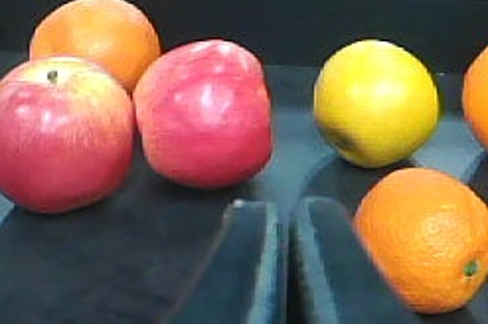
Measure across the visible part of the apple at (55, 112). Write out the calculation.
Actual size: about 9.4 cm
Edge pixels: (55, 58), (55, 212)
Size in the image = 212 - 58 = 154 px
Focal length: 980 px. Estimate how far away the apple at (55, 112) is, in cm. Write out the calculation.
Distance from the camera = focal length * actual size / size in the image = 980 * 9.4 / 154 = 59.8 cm
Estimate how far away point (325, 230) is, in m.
0.108
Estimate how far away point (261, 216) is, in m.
0.115
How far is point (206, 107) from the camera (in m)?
0.582
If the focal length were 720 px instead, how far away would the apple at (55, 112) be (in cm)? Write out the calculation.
Distance from the camera = focal length * actual size / size in the image = 720 * 9.4 / 154 = 43.9 cm
